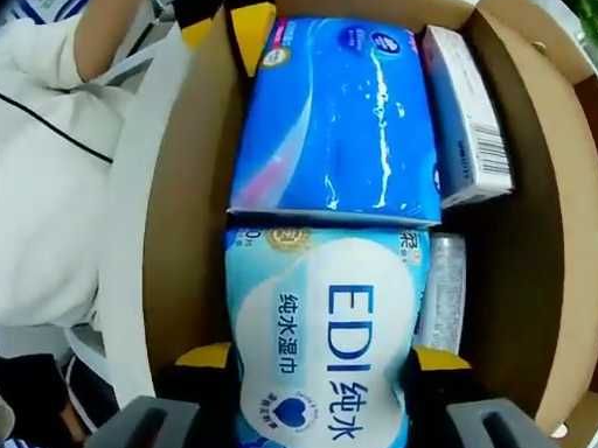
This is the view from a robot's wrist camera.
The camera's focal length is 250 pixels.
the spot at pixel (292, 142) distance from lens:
10.1 centimetres.
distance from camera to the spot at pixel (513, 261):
8.6 centimetres.
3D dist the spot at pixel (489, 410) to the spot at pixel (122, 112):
39.3 centimetres.
